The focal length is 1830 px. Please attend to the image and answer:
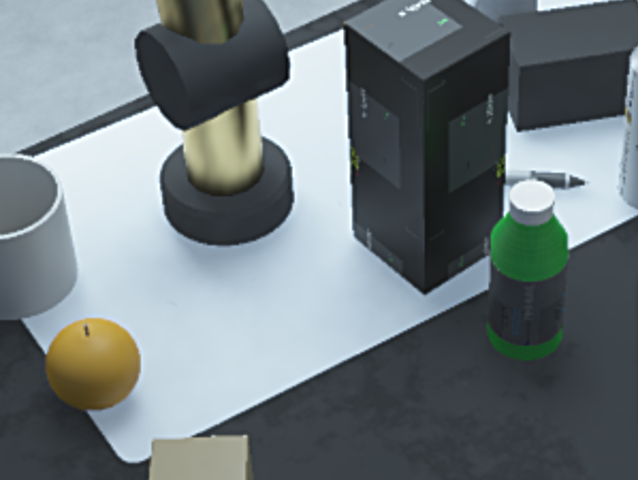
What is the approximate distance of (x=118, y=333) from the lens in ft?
4.09

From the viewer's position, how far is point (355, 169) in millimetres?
1323

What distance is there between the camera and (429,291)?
52.44 inches

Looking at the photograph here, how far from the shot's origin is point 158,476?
3.655 feet

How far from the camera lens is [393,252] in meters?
1.34

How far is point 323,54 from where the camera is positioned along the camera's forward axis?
5.035ft

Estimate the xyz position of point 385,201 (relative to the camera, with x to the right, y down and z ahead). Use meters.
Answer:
(0.047, -0.027, 1.310)

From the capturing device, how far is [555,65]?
1.41 metres

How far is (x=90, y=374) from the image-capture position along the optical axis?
4.031 feet
